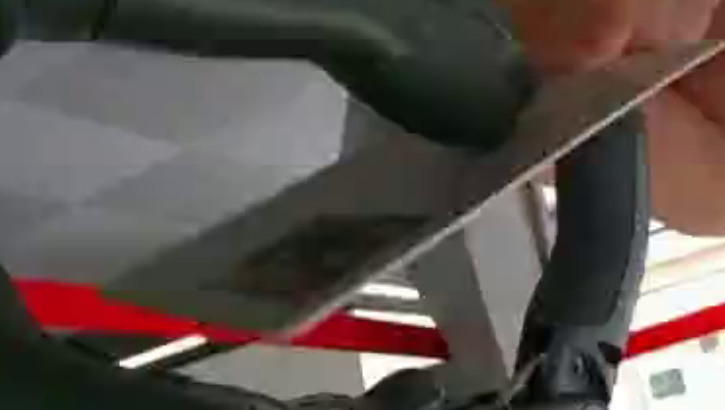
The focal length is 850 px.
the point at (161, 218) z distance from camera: 2.9 meters
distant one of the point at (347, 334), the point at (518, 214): the point at (518, 214)
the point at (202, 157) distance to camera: 2.5 meters
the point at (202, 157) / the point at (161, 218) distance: 0.5 meters
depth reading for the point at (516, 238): 1.3 meters
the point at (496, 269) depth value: 1.2 meters
